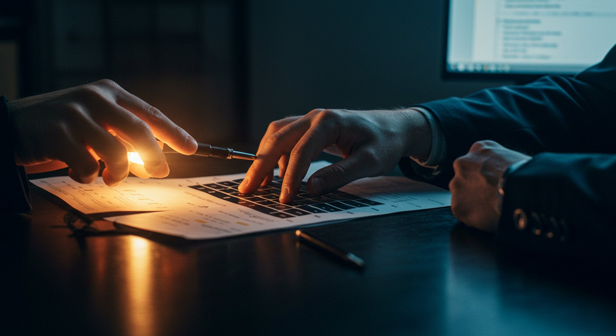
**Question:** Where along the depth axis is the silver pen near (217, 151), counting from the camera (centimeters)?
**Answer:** 79.6

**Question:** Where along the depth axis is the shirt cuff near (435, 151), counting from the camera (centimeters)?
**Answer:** 83.7

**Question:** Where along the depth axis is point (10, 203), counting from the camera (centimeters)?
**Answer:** 68.5

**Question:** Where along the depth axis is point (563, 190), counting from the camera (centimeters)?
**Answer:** 57.4

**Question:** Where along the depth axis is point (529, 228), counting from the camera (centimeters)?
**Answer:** 58.4

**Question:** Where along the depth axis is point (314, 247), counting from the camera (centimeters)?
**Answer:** 58.6

